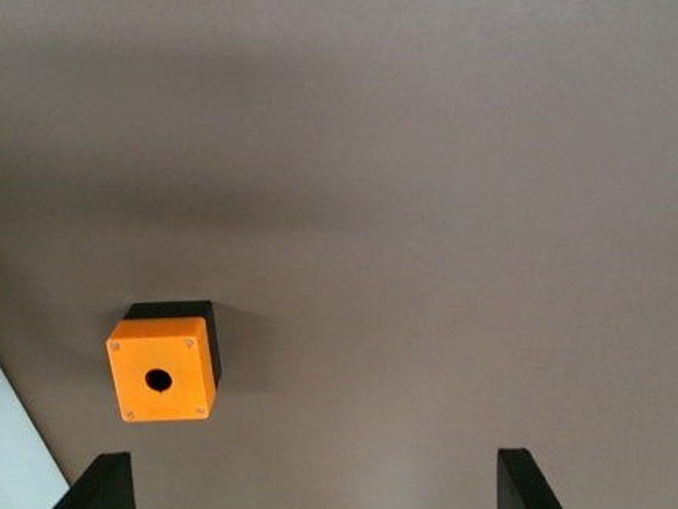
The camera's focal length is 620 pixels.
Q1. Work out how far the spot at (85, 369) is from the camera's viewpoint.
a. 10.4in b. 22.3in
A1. b. 22.3in

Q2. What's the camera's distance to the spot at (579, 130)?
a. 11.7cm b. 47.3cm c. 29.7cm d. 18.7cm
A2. b. 47.3cm

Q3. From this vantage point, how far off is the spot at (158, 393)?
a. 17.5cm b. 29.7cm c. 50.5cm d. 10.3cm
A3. c. 50.5cm

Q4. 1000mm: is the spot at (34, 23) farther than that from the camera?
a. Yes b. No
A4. b. No

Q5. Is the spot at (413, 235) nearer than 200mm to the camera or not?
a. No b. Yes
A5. a. No

